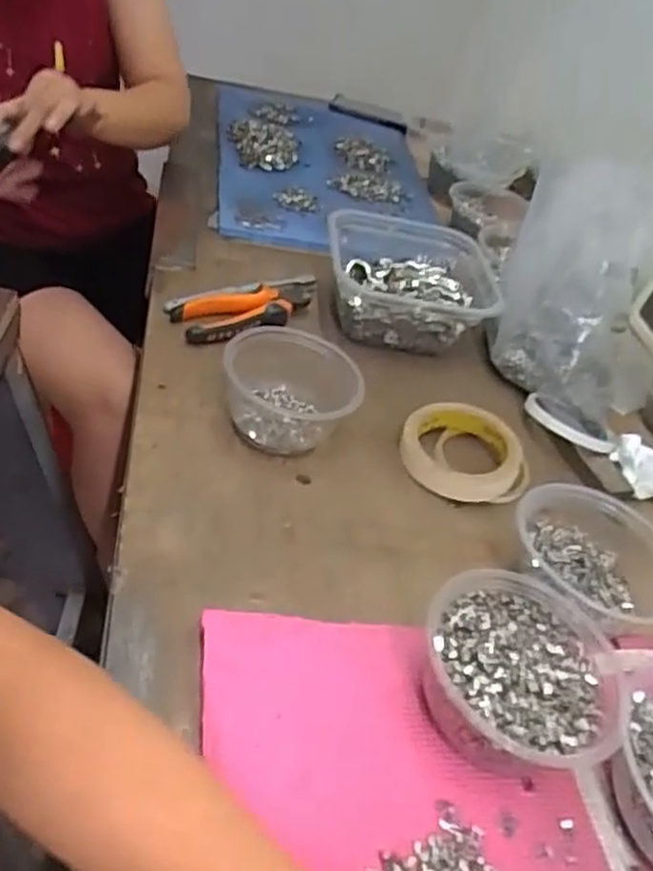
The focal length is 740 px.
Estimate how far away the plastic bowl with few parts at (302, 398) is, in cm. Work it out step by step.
Endpoints: (224, 390), (364, 390)
True size ≈ 11.8 cm
Size in the image = 364 - 224 = 140 px
Distance from the camera = focal length * true size / size in the image = 740 * 11.8 / 140 = 62.4 cm
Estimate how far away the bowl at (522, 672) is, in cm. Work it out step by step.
Endpoints: (520, 573), (520, 774)
True size ≈ 12.0 cm
Size in the image = 774 - 573 = 201 px
Distance from the camera = focal length * true size / size in the image = 740 * 12.0 / 201 = 44.2 cm
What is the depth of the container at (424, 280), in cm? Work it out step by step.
Endpoints: (332, 290), (501, 290)
True size ≈ 17.9 cm
Size in the image = 501 - 332 = 169 px
Distance from the camera = focal length * true size / size in the image = 740 * 17.9 / 169 = 78.4 cm
